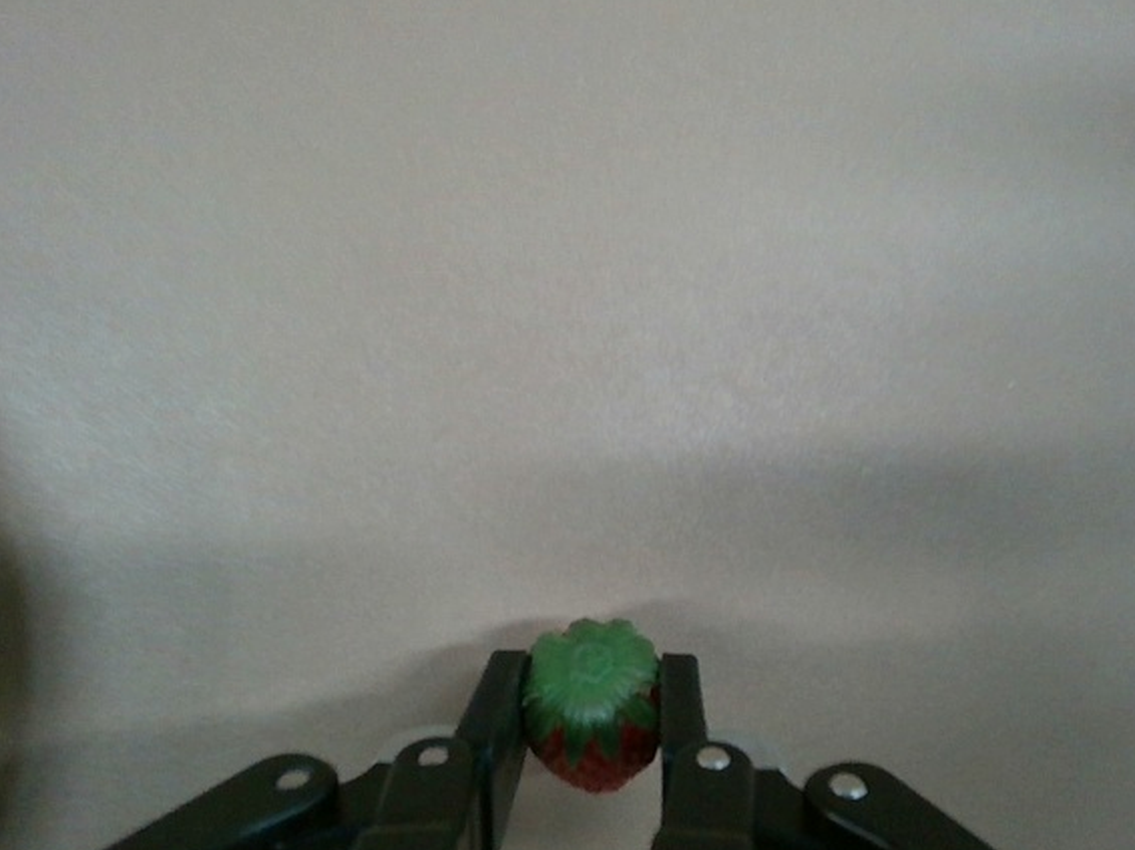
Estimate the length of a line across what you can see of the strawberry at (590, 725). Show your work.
True size ≈ 3.3 cm
Opposite edges: (590, 619), (590, 790)
Size in the image = 790 - 619 = 171 px
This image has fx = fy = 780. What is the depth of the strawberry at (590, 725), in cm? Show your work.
Depth = focal length * true size / size in the image = 780 * 3.3 / 171 = 15.1 cm
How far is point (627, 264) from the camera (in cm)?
19.4
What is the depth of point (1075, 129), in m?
0.225
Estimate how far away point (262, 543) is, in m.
0.172
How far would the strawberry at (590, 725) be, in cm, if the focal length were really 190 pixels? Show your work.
Depth = focal length * true size / size in the image = 190 * 3.3 / 171 = 3.7 cm
